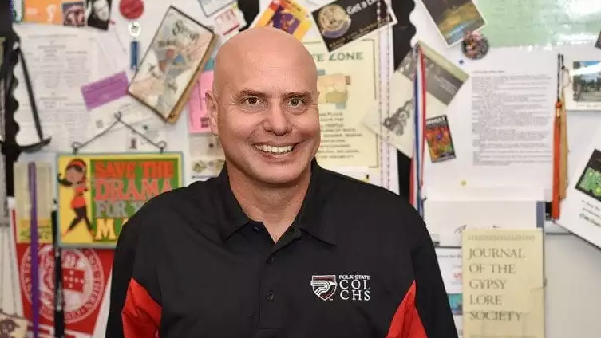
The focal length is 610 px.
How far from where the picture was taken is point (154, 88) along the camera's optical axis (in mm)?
1423

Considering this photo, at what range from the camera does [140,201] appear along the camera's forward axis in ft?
4.71

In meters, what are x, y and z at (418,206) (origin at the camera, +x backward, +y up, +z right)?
(-1.33, -0.08, 0.26)

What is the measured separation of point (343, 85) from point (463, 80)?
259 millimetres

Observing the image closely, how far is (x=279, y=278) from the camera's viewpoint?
0.98m

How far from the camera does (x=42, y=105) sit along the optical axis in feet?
4.90

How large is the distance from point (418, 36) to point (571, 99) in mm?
346

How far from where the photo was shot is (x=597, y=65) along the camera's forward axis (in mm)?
1269

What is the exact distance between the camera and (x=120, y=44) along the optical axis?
1.45 metres

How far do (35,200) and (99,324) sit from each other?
1.12ft

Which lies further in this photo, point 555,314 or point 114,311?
point 555,314

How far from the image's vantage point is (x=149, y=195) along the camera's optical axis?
56.3 inches

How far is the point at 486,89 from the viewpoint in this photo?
1307 mm

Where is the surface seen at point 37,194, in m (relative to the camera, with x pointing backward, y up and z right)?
(-1.49, -0.06, -0.64)

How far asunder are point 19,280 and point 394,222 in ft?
3.29

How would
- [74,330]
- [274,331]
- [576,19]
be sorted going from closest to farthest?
[274,331]
[576,19]
[74,330]

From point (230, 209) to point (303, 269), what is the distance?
160 millimetres

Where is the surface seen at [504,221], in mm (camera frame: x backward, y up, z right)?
(-1304, -112, 437)

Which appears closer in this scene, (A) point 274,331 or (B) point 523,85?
(A) point 274,331

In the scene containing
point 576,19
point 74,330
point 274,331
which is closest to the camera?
point 274,331

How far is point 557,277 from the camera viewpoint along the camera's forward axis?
1.32 meters

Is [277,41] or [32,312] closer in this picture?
[277,41]

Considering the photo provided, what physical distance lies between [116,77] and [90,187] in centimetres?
27
